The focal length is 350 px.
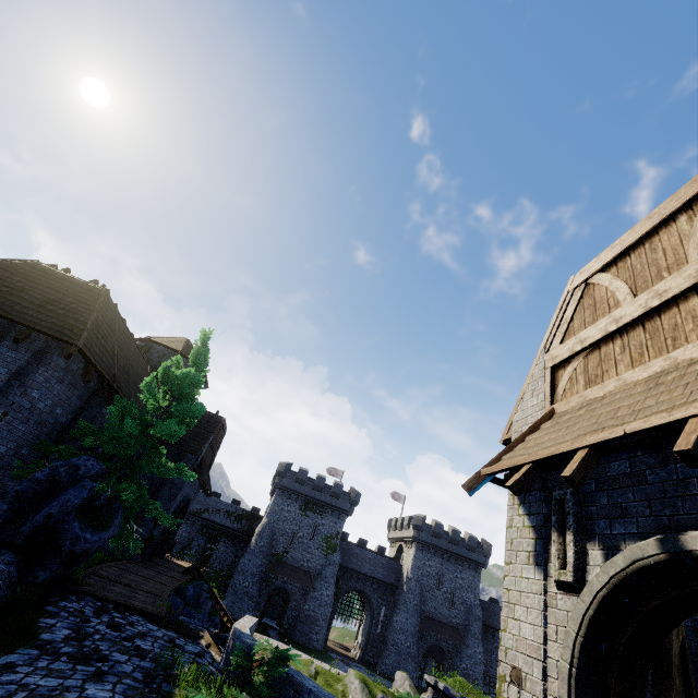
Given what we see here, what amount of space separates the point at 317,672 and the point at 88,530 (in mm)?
15799

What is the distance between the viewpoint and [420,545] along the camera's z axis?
4662cm

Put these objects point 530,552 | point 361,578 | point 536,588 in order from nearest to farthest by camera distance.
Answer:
point 536,588
point 530,552
point 361,578

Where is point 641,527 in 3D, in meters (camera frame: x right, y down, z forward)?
(3.43, 2.09, 4.09)

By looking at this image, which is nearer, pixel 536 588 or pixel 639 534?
pixel 639 534

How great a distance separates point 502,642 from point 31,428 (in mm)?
14032

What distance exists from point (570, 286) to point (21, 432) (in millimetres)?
15803

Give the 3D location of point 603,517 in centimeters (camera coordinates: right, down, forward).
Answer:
(335, 222, 459)

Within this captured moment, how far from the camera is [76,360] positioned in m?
12.0

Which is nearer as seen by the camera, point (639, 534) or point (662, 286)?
point (639, 534)

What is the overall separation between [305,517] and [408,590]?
15.6m

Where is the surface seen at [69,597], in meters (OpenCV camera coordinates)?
(-7.40, 6.57, 9.23)

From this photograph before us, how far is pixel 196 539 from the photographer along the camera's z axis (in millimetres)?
42875

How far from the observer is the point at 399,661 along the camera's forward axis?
1550 inches

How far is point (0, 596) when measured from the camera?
319 inches

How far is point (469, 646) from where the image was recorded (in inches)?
1655

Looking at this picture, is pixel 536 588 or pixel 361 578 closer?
pixel 536 588

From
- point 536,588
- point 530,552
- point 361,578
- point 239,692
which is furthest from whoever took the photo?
point 361,578

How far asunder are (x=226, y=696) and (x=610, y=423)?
24.9 feet

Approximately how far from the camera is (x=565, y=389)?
6324 millimetres

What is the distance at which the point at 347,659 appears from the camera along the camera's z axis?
39.5 metres

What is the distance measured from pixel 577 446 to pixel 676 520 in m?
1.11

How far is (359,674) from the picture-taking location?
1716 cm
